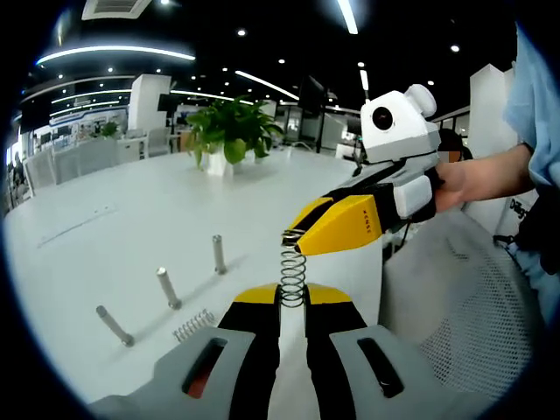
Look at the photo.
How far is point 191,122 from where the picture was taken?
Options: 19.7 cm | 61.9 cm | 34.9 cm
61.9 cm
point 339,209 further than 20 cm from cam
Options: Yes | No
No
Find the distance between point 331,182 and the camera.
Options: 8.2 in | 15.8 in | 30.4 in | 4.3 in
30.4 in
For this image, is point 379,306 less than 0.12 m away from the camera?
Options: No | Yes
No
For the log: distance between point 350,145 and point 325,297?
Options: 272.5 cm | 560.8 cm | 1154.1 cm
560.8 cm
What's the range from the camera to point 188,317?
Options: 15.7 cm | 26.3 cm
15.7 cm
